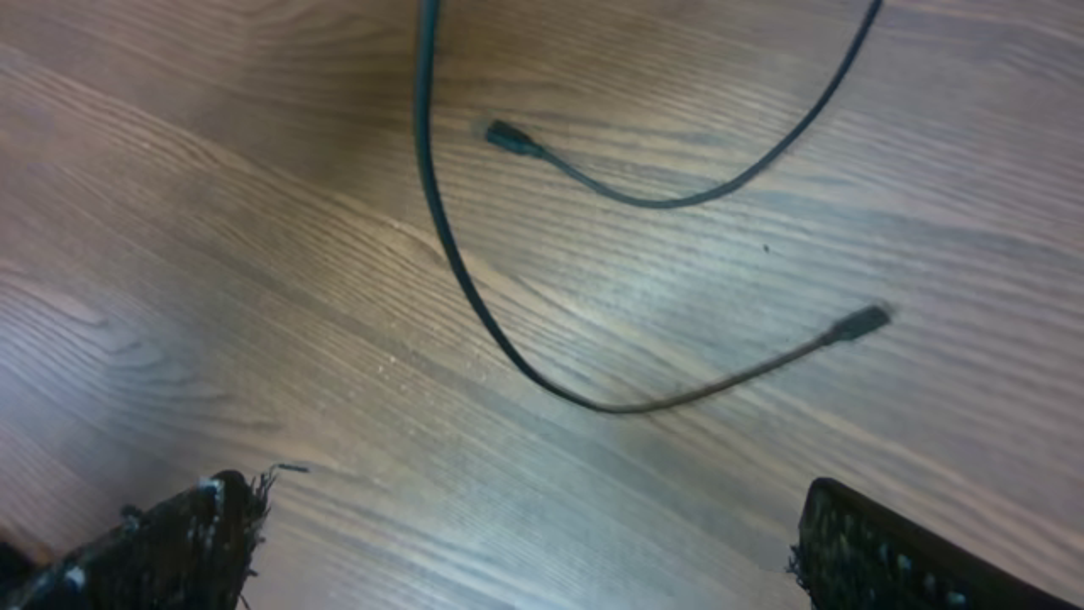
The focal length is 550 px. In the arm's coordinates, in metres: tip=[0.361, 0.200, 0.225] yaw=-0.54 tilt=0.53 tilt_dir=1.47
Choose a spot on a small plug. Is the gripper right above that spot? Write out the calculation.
Small plug: at (505, 136)
Where the gripper would land: (635, 383)
Error right in the image: about -0.081 m
Error up in the image: about 0.153 m
Image right, in the arm's axes = (cos(yaw), sin(yaw)) = (cos(-0.54), sin(-0.54)) = (0.858, -0.514)
Image up, in the arm's axes = (-sin(yaw), cos(yaw)) = (0.514, 0.858)
Move = error right * image right + error up * image up = -0.081 * (0.858, -0.514) + 0.153 * (0.514, 0.858) = (0.009, 0.173) m
New position = tip + move = (0.361, 0.200) + (0.009, 0.173) = (0.370, 0.373) m
Distance to move = sqrt(0.009^2 + 0.173^2) = 0.173 m
Lined up (within 0.02 m)? 0.173 >= 0.02, so no
